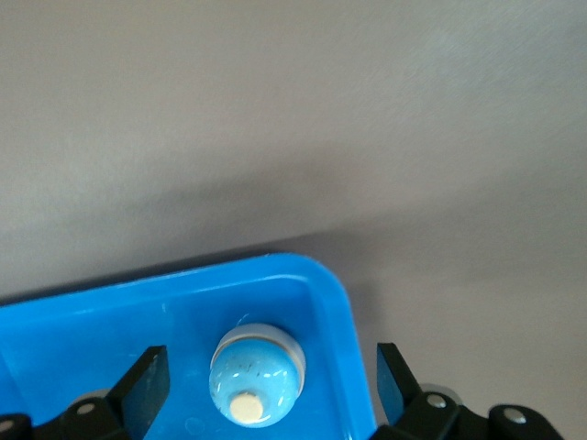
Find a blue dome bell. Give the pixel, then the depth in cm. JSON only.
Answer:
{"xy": [258, 374], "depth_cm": 21.1}

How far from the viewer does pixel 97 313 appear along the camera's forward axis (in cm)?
25.4

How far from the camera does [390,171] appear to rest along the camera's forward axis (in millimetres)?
209

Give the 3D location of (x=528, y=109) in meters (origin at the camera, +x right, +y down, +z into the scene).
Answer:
(0.128, -0.061, 0.193)

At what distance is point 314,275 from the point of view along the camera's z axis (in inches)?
7.75

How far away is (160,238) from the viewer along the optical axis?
23.6 cm

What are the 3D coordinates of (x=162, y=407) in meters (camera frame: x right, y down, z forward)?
(-0.101, 0.142, 0.268)

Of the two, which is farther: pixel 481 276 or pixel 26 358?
pixel 26 358

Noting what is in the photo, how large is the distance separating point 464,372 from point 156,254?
0.727 feet

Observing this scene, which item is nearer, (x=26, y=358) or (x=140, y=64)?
(x=140, y=64)

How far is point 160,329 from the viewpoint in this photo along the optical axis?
0.252m

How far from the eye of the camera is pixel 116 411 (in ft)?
0.361

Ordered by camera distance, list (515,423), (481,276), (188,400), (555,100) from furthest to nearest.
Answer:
(188,400) → (481,276) → (555,100) → (515,423)

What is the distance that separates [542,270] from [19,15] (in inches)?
13.73

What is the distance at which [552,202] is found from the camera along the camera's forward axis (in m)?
0.203

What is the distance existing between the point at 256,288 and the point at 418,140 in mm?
136

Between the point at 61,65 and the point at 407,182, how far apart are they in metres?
0.221

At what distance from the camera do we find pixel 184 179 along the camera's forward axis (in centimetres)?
22.4
